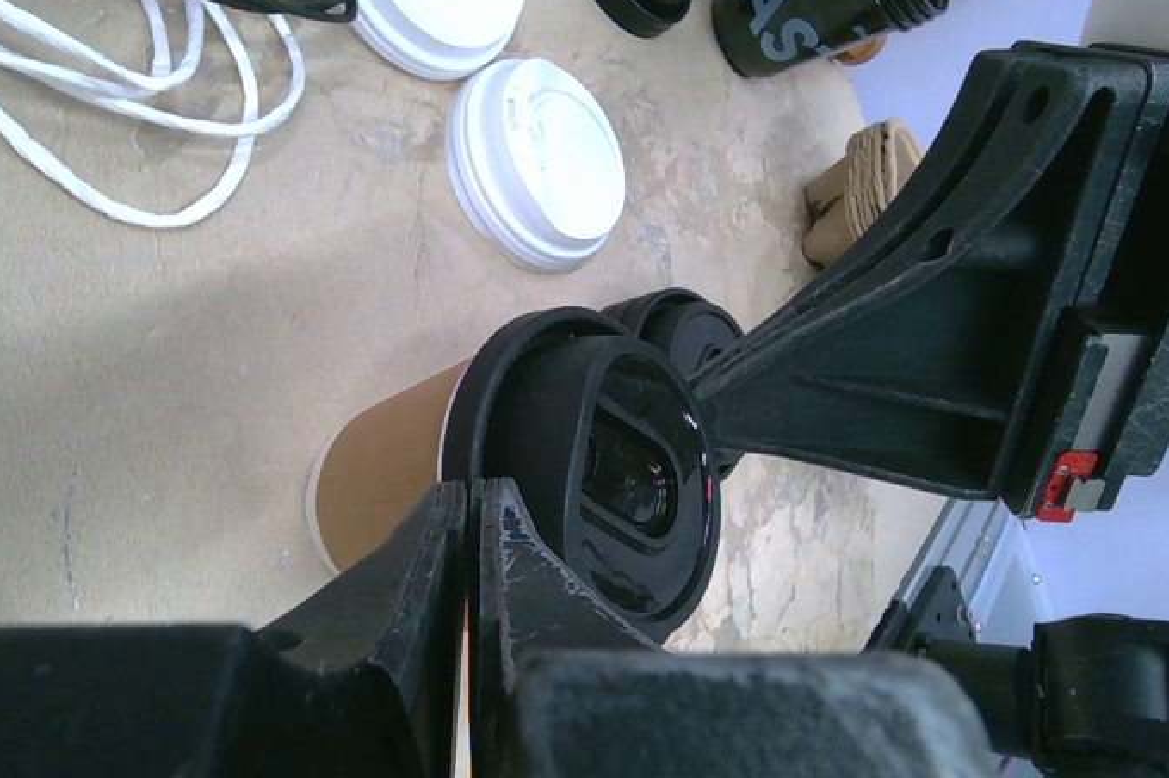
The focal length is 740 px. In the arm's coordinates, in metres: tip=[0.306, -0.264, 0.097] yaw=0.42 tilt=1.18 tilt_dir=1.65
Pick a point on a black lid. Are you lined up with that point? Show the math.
Black lid: at (658, 2)
Where the gripper would land if lowered vertically: (274, 510)
Offset right in the picture ~ 0.179 m
Offset up in the picture ~ 0.266 m
Picture right, in the arm's axes = (cos(yaw), sin(yaw)) = (cos(0.42), sin(0.42)) = (0.913, 0.408)
Picture up, in the arm's axes = (-sin(yaw), cos(yaw)) = (-0.408, 0.913)
Move = offset right * picture right + offset up * picture up = 0.179 * (0.913, 0.408) + 0.266 * (-0.408, 0.913) = (0.055, 0.316) m
New position = tip + move = (0.306, -0.264) + (0.055, 0.316) = (0.361, 0.052) m
Distance to move = sqrt(0.055**2 + 0.316**2) = 0.321 m
Lined up (within 0.02 m)? 0.321 >= 0.02, so no
